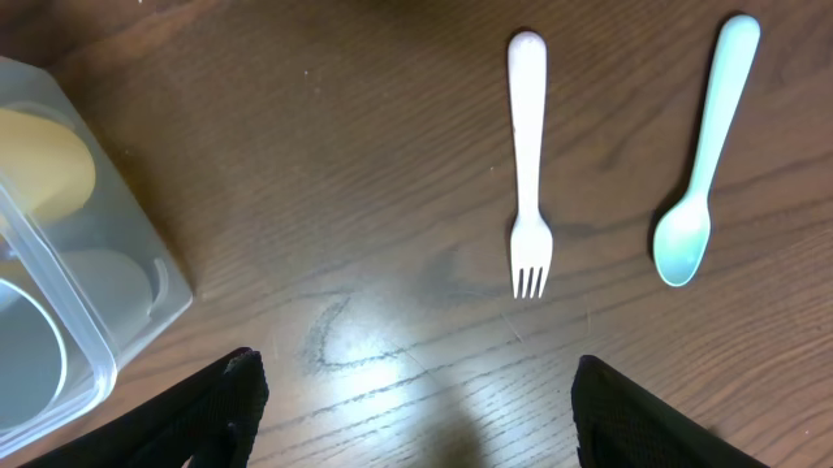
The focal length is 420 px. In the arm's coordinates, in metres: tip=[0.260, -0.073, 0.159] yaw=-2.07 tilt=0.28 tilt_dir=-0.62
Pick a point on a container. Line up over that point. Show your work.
Container: pixel (59, 186)
Spot straight below the gripper: (404, 247)
Offset right in the picture: about -0.174 m
Offset up in the picture: about 0.039 m
Picture right, in the arm's axes = (cos(yaw), sin(yaw)) = (cos(-2.07), sin(-2.07)) = (-0.479, -0.878)
Picture up, in the arm's axes = (-sin(yaw), cos(yaw)) = (0.878, -0.479)
Move = offset right * picture right + offset up * picture up = -0.174 * (-0.479, -0.878) + 0.039 * (0.878, -0.479) = (0.118, 0.134) m
Target = tip + move = (0.260, -0.073) + (0.118, 0.134) = (0.378, 0.061) m
Length of the move = sqrt(0.118^2 + 0.134^2) = 0.179 m
Lined up before the move (within 0.02 m)? 0.179 >= 0.02, so no
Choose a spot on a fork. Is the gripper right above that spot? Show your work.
Fork: pixel (530, 241)
Spot straight below the gripper: (404, 247)
Offset right in the picture: about 0.076 m
Offset up in the picture: about 0.005 m
Picture right, in the arm's axes = (cos(yaw), sin(yaw)) = (cos(-2.07), sin(-2.07)) = (-0.479, -0.878)
Picture up, in the arm's axes = (-sin(yaw), cos(yaw)) = (0.878, -0.479)
Move = offset right * picture right + offset up * picture up = 0.076 * (-0.479, -0.878) + 0.005 * (0.878, -0.479) = (-0.032, -0.069) m
Target = tip + move = (0.260, -0.073) + (-0.032, -0.069) = (0.228, -0.142) m
Length of the move = sqrt((-0.032)^2 + (-0.069)^2) = 0.076 m
Lined up (within 0.02 m)? 0.076 >= 0.02, so no
